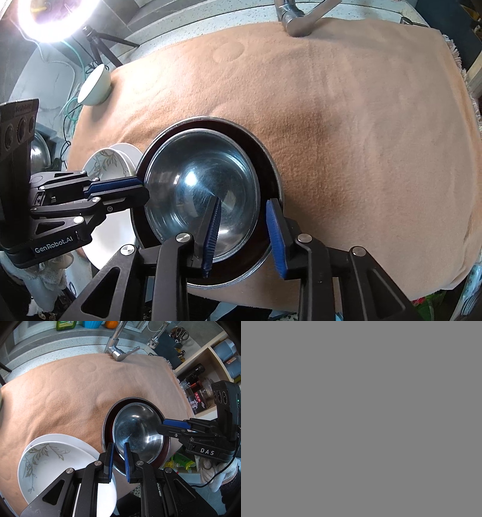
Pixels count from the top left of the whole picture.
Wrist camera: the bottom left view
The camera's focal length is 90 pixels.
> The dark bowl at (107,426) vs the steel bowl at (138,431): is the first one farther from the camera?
no
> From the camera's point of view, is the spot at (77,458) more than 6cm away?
yes
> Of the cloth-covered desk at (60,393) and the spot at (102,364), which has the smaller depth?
the cloth-covered desk at (60,393)
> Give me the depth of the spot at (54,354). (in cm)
22.2cm
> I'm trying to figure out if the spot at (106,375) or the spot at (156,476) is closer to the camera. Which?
the spot at (156,476)
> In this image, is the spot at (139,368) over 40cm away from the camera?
no
